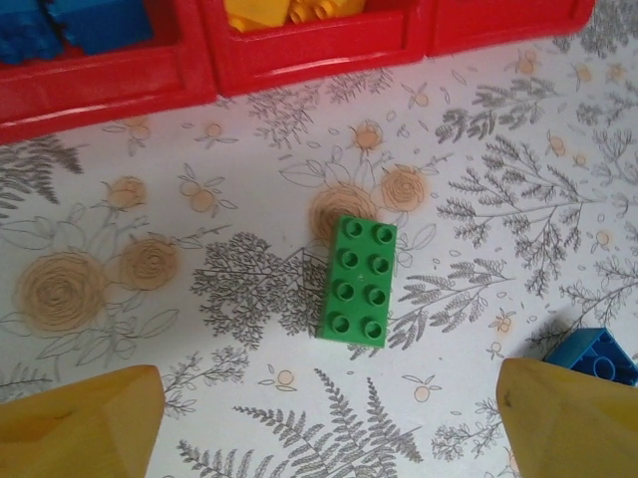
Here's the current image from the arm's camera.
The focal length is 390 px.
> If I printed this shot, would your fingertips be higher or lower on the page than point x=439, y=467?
higher
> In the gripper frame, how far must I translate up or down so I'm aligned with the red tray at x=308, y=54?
up 0.071m
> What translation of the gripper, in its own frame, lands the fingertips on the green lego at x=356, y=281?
right 0.015m, down 0.032m, forward 0.096m
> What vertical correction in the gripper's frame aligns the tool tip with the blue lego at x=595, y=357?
down 0.076m
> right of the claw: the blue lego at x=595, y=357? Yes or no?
yes
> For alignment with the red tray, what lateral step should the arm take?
left 0.010m
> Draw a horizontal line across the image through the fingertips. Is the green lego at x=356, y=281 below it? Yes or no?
no
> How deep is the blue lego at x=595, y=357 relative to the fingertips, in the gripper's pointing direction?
0.090m
